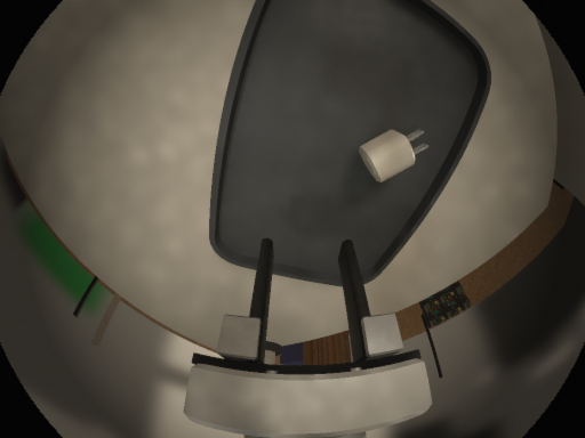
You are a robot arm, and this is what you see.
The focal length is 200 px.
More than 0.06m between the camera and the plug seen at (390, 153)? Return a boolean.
True
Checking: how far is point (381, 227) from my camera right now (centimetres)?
Approximately 19.9cm.
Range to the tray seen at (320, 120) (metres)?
Approximately 0.139m.
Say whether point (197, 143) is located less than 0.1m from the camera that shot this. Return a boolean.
False
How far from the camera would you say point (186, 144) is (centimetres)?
Approximately 15.3cm.
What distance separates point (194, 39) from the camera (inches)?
Approximately 3.8in.
